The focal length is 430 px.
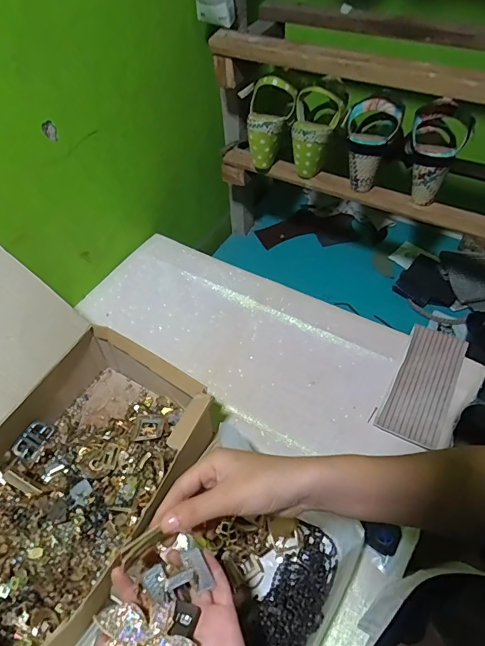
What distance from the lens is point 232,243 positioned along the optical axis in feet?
3.174

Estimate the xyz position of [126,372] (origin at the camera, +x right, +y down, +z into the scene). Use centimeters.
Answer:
(-17.4, 7.4, 63.7)

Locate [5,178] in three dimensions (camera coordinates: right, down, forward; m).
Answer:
(-0.296, -0.181, 0.533)

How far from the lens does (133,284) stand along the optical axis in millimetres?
751

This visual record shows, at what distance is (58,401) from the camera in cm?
58.2

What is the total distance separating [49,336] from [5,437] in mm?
132

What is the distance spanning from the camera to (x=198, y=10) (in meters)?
0.666

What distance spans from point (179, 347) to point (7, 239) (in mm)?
280

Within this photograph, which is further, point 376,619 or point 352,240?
point 352,240

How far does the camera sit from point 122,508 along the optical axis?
0.488m

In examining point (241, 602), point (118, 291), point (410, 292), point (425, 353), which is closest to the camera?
point (241, 602)

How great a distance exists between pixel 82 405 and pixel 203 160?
23.09 inches

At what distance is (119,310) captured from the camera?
0.712 meters

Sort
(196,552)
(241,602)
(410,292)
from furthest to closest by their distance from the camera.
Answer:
(410,292) → (241,602) → (196,552)

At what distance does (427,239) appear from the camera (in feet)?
3.161

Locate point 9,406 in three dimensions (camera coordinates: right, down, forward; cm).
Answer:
(-27.4, 9.8, 50.1)

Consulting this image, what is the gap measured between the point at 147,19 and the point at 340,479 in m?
0.707

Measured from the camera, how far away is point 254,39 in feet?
2.071

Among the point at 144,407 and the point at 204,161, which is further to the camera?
the point at 204,161

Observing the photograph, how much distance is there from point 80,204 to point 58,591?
1.675 ft

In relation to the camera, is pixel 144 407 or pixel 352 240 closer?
pixel 144 407

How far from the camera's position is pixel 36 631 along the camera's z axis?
1.427 feet

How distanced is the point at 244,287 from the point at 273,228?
1.126 feet
